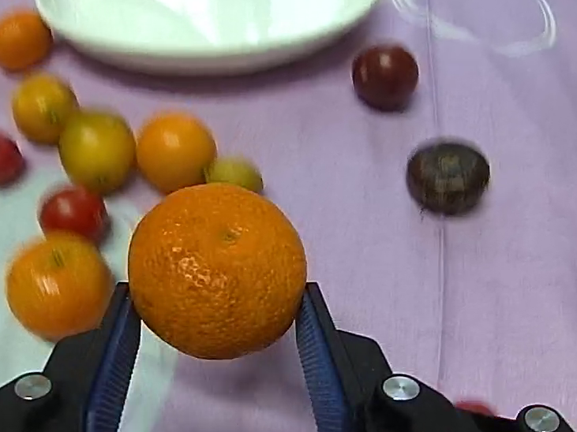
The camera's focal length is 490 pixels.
> Is the width of the large dimpled orange tangerine above 62 mm? Write 1 for yes and 0 for no.
0
> the depth at the large dimpled orange tangerine? (Unit: mm) Just the number.
108
